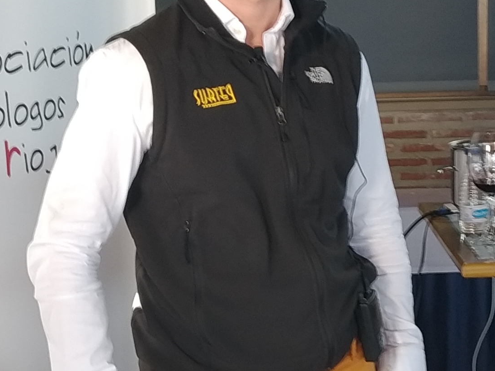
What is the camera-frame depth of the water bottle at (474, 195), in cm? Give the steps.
Edge pixels: (475, 143), (475, 235)
Real size parallel to the image plane ≈ 19.3 cm
Size in the image = 235 - 143 = 92 px
Focal length ≈ 1360 px
Distance = focal length * real size / size in the image = 1360 * 19.3 / 92 = 285.3 cm
